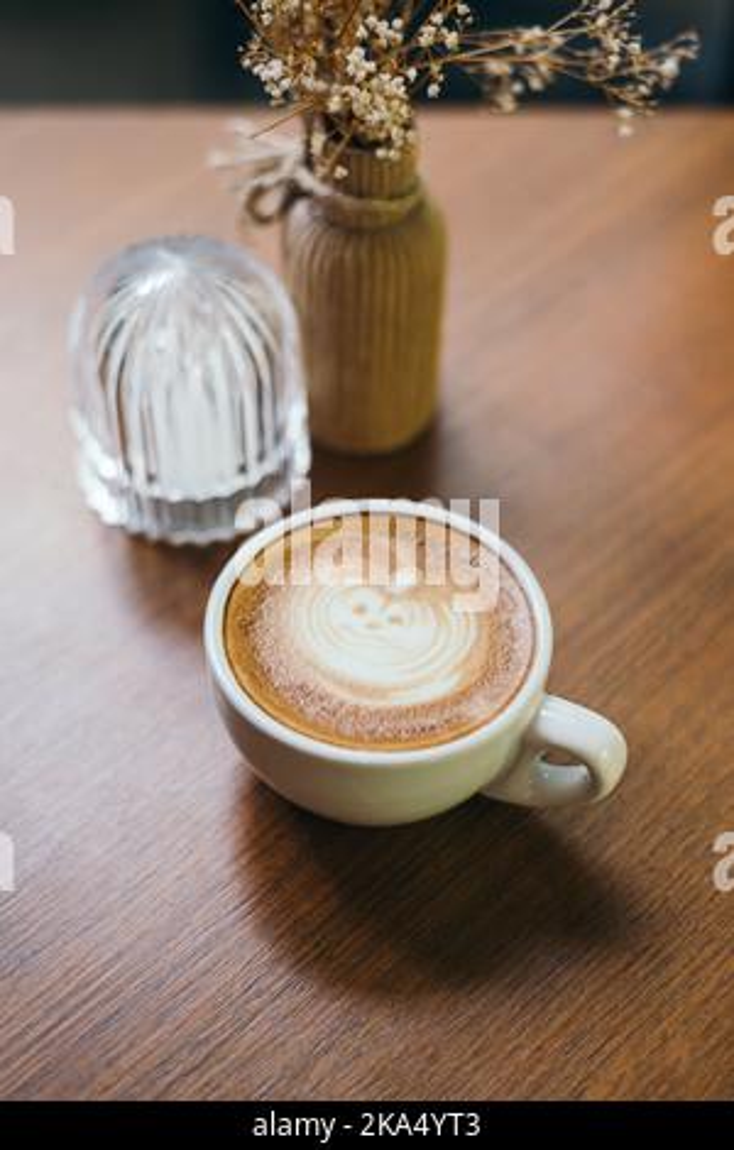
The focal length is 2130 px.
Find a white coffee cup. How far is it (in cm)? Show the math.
Location: (419, 769)
Opposite edges: (209, 666), (620, 769)
Span in pixels = √((620 - 209)² + (769 - 666)²) = 424 px
Real span ≈ 11.6 cm
Distance from the camera = focal length × real span / span in pixels = 2130 × 11.6 / 424 = 58.3 cm
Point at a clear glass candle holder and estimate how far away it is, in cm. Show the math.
Location: (187, 392)
Opposite edges: (179, 238), (194, 541)
Span in pixels = √((194 - 179)² + (541 - 238)²) = 303 px
Real span ≈ 9.8 cm
Distance from the camera = focal length × real span / span in pixels = 2130 × 9.8 / 303 = 68.9 cm
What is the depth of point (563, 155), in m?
0.853
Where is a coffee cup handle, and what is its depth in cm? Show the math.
Location: (573, 742)
Opposite edges: (488, 796), (617, 730)
Span in pixels = √((617 - 488)² + (796 - 730)²) = 145 px
Real span ≈ 4.0 cm
Distance from the camera = focal length × real span / span in pixels = 2130 × 4.0 / 145 = 58.8 cm
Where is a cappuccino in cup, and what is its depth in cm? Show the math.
Location: (395, 666)
Opposite edges: (214, 588), (620, 769)
Span in pixels = √((620 - 214)² + (769 - 588)²) = 445 px
Real span ≈ 12.5 cm
Distance from the camera = focal length × real span / span in pixels = 2130 × 12.5 / 445 = 59.8 cm
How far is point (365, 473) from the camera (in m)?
0.719
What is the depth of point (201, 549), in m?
0.695
